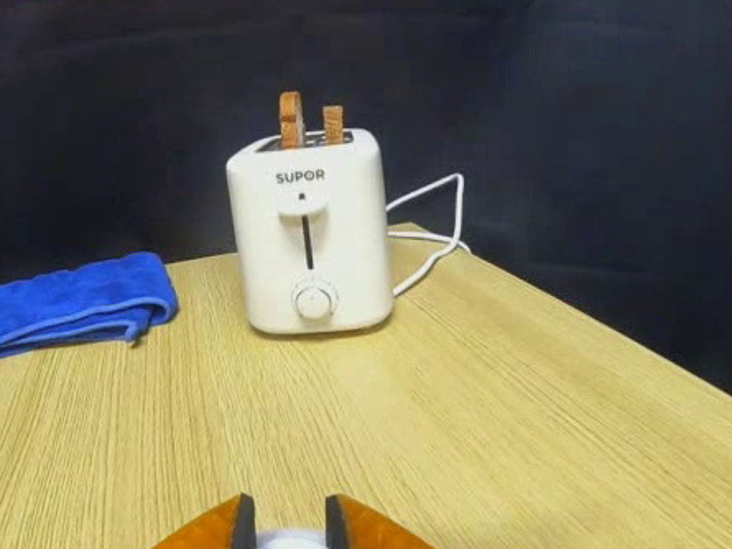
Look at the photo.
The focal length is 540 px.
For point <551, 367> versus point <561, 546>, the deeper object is point <551, 367>.
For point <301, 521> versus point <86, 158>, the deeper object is point <86, 158>.
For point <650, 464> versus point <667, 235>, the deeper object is point <667, 235>.
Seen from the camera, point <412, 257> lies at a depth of 630mm.
